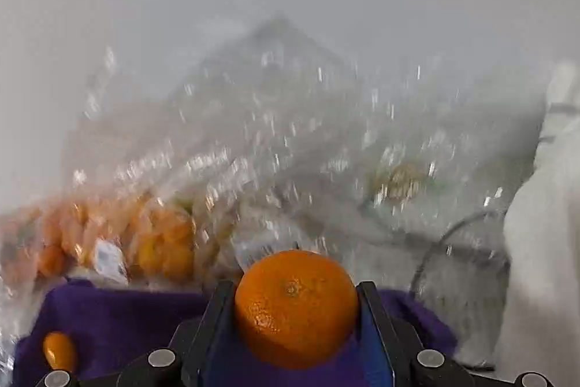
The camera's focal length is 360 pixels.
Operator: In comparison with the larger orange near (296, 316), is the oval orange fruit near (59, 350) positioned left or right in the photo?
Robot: left
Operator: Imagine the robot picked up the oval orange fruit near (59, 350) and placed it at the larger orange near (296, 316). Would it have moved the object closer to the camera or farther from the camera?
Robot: closer
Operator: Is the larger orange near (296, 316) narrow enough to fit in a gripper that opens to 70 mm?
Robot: yes
